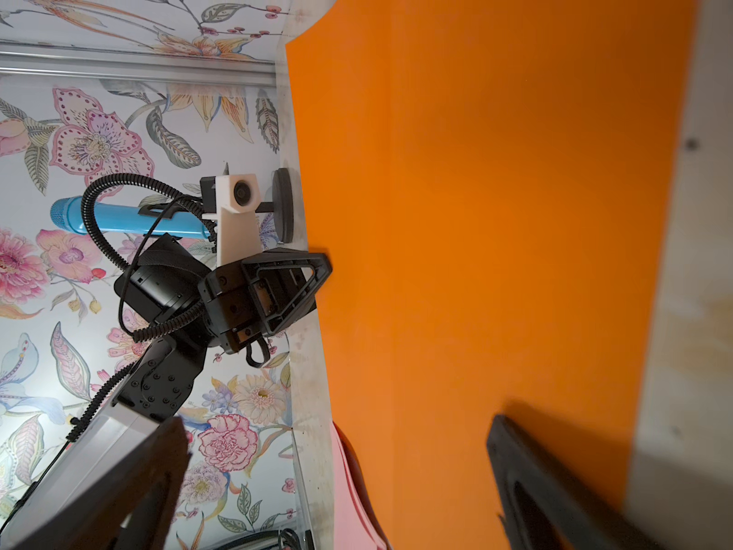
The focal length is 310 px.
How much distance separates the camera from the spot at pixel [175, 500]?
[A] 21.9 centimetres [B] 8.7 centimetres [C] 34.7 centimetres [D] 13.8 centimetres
B
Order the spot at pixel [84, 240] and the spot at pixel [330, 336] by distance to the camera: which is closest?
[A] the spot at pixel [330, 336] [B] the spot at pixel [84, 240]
A
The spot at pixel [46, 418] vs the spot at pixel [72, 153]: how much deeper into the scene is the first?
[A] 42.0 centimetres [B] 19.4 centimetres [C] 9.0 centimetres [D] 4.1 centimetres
C
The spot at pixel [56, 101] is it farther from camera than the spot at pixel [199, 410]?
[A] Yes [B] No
B
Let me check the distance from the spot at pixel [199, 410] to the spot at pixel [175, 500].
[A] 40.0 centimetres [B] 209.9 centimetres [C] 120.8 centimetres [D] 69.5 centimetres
D
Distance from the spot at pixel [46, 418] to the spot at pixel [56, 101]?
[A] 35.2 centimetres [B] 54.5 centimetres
B
